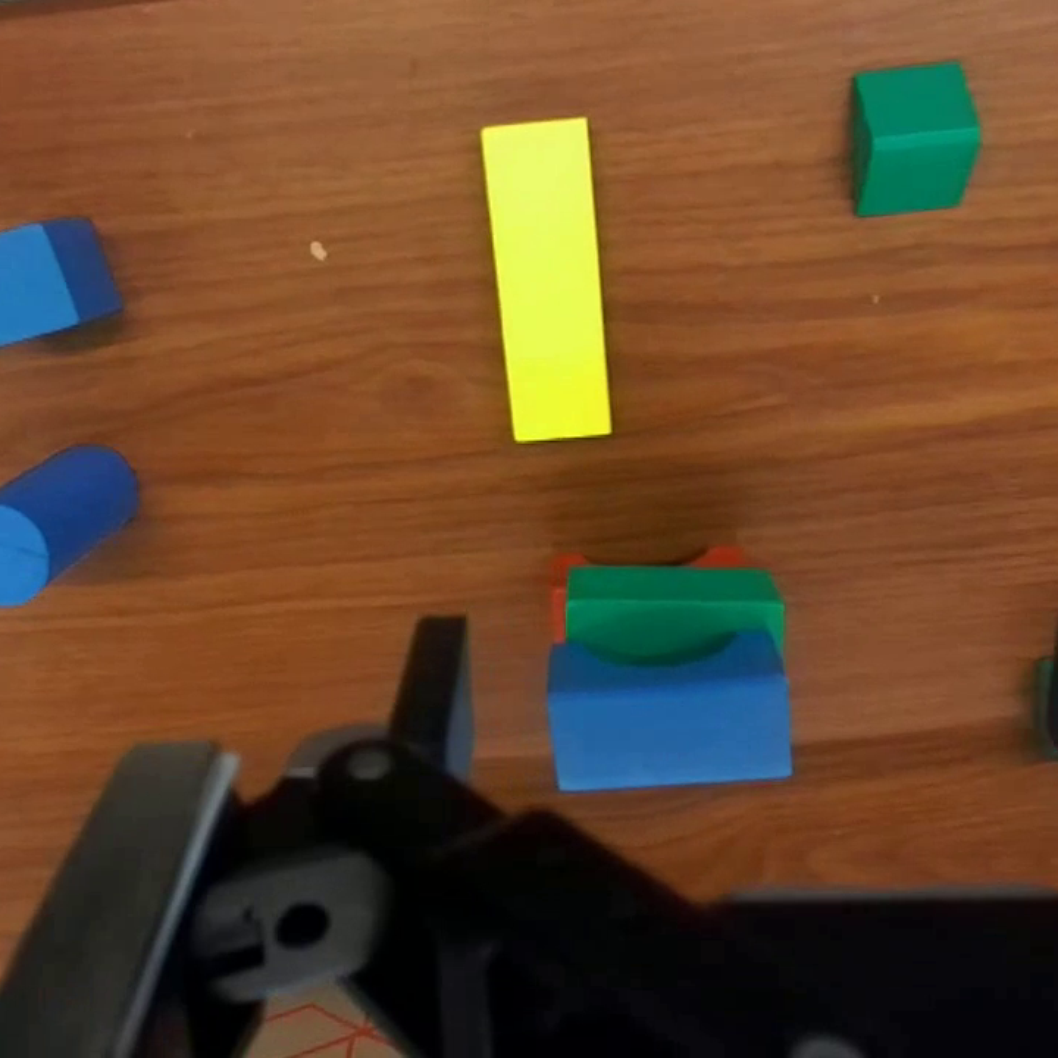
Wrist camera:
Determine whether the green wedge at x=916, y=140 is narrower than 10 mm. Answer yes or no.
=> No.
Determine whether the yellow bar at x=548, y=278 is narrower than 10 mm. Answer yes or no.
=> No.
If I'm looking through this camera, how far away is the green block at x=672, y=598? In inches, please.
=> About 11.7 in.
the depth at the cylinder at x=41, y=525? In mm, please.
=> About 296 mm.
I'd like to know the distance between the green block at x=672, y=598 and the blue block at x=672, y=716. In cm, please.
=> About 4.0 cm.
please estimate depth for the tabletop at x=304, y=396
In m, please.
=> About 0.340 m.
